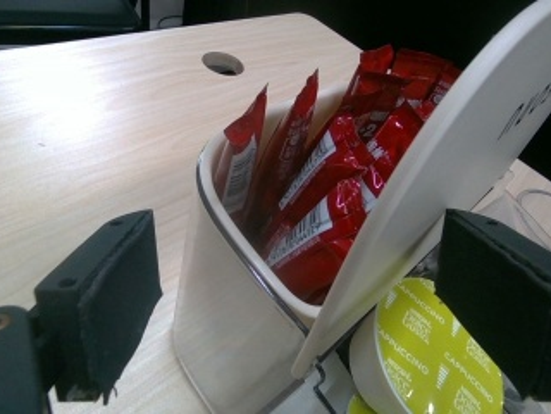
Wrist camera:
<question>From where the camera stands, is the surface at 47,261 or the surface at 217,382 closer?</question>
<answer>The surface at 217,382</answer>
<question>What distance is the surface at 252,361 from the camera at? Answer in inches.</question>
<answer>Roughly 5.1 inches</answer>
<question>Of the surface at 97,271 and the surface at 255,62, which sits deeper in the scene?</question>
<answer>The surface at 255,62</answer>
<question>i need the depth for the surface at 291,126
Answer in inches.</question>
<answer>Roughly 5.0 inches</answer>
